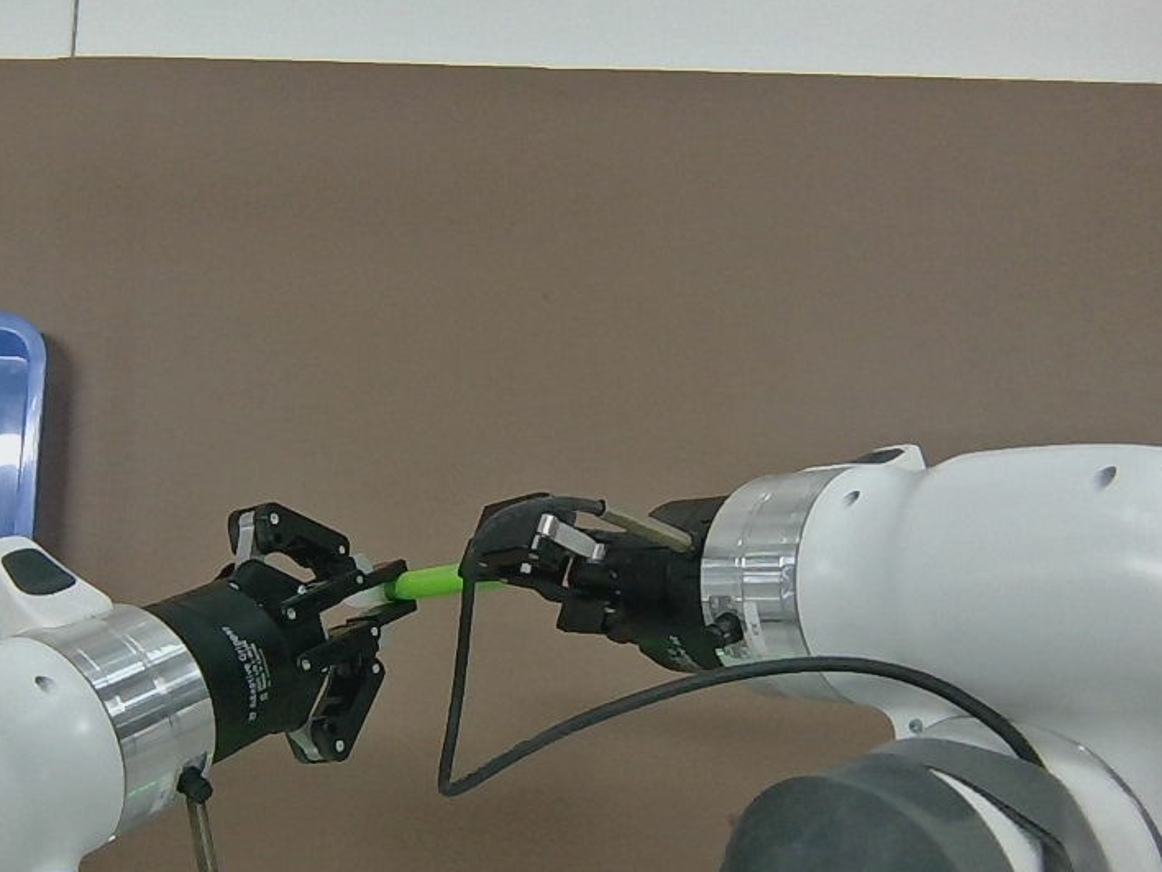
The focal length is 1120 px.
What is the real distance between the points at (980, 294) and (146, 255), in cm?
67.3
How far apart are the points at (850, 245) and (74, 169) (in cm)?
63.7
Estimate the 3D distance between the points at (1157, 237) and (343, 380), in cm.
67.5
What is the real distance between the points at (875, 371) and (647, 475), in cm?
20.2
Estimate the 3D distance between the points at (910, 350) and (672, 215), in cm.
22.1
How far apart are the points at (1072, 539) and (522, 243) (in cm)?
66.2
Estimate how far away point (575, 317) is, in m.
0.90
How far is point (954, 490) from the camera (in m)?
0.35
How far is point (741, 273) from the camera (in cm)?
91.2
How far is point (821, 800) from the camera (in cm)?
31.2
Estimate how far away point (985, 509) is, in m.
0.34
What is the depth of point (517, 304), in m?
0.90
